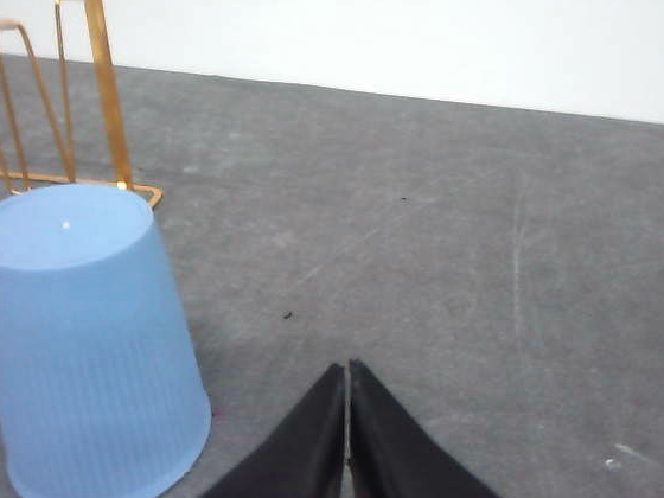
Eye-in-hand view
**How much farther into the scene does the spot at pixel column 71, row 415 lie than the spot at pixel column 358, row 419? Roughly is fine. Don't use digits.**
nine centimetres

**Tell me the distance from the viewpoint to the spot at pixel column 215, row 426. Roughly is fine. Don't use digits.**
twenty-five centimetres

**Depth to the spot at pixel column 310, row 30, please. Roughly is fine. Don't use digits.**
sixty-five centimetres

